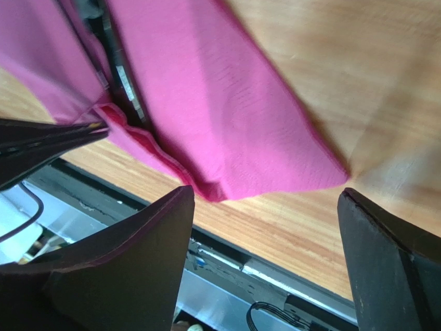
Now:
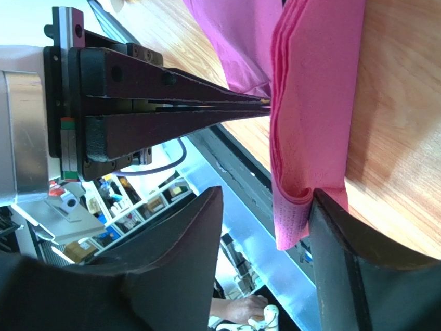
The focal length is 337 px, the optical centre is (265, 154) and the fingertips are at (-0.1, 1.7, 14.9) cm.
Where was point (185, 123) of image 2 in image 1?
[4, 170]
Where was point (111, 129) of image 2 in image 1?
out of view
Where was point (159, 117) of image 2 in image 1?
out of view
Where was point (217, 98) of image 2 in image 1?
[34, 135]
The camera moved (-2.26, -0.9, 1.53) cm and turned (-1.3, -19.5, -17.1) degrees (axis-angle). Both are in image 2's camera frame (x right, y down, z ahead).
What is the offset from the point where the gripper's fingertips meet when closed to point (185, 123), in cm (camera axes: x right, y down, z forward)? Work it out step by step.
Same point in image 1: (4, 170)
Lens distortion: too large to triangulate
Depth by eye ~ 19.4 cm
Right of the camera = (x - centre x) * depth / focal length = (185 - 265) * 19.4 / 337 = -4.6 cm
Down from the camera = (y - centre y) * depth / focal length = (123 - 154) * 19.4 / 337 = -1.8 cm
Offset = (right, down, depth) - fingertips = (-4.6, -1.8, 19.4) - (-0.1, 1.7, 14.9) = (-4.5, -3.5, 4.5) cm
If I closed now, would that point be between the fingertips? no
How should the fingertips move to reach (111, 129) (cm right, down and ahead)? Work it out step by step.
Same point in image 1: out of view, so can't triangulate
Depth by eye ~ 15.5 cm
Right of the camera = (x - centre x) * depth / focal length = (111 - 265) * 15.5 / 337 = -7.1 cm
Down from the camera = (y - centre y) * depth / focal length = (129 - 154) * 15.5 / 337 = -1.1 cm
Offset = (right, down, depth) - fingertips = (-7.1, -1.1, 15.5) - (-0.1, 1.7, 14.9) = (-7.0, -2.8, 0.6) cm
If I closed now, would that point be between the fingertips? no
